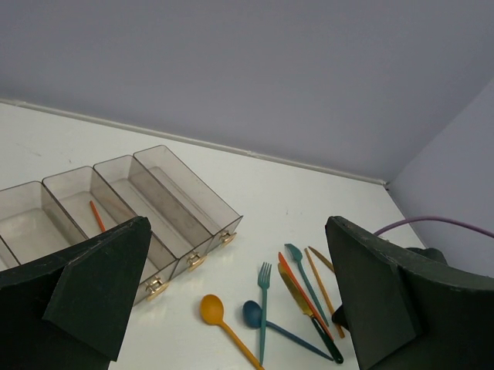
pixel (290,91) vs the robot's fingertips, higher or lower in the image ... Higher.
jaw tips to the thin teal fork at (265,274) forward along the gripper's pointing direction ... 147 mm.
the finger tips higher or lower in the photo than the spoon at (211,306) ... Higher.
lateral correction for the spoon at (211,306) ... Left 51 mm.
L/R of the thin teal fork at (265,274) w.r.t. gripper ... Right.
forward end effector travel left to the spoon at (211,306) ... 69 mm.
